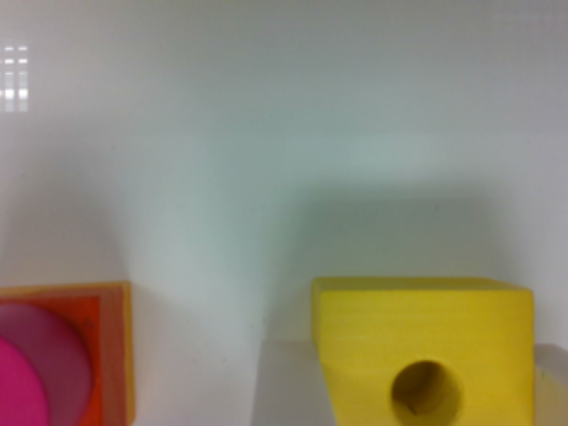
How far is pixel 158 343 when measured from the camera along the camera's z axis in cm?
15.6

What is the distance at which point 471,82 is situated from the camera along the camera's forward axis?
0.519 feet

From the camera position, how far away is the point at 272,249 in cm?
15.7

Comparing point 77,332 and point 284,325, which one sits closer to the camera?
point 77,332

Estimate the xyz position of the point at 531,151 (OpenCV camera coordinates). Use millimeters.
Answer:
(71, -17, 158)

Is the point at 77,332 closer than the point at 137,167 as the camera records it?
Yes

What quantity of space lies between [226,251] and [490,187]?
7.9 centimetres

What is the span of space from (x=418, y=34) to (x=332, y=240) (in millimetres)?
64

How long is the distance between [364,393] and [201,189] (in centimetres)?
7.1

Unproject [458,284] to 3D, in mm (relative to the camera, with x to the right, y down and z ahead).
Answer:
(44, 18, 138)

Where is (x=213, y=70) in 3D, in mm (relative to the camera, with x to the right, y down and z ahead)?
(-21, -41, 157)

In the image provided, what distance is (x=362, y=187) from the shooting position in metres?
0.157

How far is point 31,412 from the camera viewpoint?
104 mm

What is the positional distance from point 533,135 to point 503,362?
68mm

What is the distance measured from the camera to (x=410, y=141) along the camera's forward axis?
15.8 centimetres

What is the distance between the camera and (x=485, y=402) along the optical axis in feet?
0.417

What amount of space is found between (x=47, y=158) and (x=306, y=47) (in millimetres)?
81

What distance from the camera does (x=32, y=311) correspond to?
0.404 feet

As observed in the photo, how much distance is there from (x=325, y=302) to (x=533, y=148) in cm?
8.0

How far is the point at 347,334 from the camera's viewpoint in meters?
0.127

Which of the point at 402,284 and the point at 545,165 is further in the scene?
the point at 545,165
